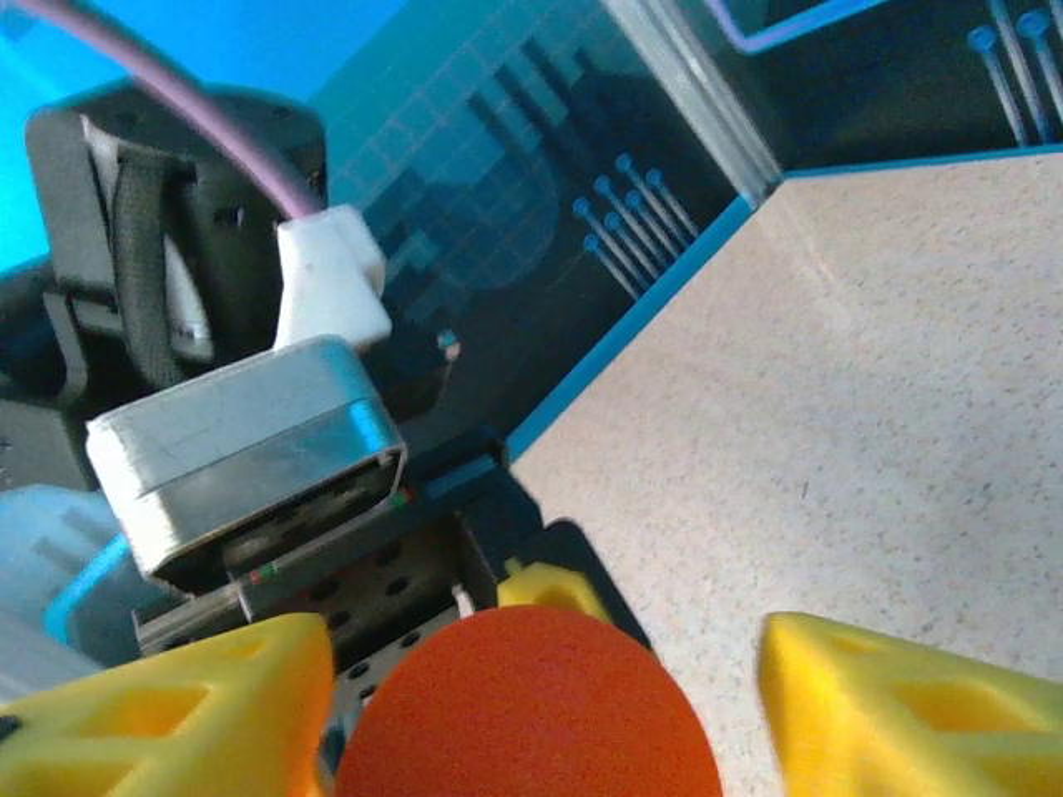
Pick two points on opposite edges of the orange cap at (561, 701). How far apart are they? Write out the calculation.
True size ~ 4.2 cm
Edge pixels: (372, 701), (686, 701)
Apparent size = 686 - 372 = 314 px
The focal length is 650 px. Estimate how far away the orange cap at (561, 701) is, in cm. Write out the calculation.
Depth = focal length * true size / apparent size = 650 * 4.2 / 314 = 8.7 cm
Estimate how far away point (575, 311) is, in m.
0.79
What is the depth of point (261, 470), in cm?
9.9
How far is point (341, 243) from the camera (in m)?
0.13
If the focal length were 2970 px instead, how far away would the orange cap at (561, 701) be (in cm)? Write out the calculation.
Depth = focal length * true size / apparent size = 2970 * 4.2 / 314 = 39.7 cm
